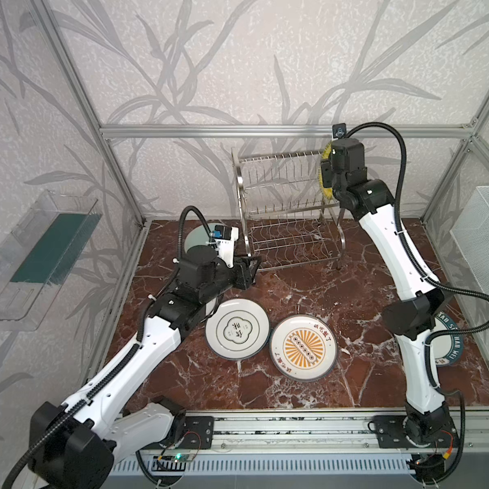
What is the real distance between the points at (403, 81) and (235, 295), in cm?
83.3
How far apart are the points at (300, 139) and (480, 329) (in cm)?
75.2
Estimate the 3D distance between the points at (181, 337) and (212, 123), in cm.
70.7
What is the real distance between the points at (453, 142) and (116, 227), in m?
1.236
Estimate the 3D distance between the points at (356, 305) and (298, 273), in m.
0.225
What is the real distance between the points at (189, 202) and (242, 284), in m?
0.665
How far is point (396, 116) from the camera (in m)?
0.958
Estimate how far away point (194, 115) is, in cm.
94.8
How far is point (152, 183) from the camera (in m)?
1.149
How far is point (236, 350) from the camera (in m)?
0.882
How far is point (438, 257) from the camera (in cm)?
117.4
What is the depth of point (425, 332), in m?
0.604
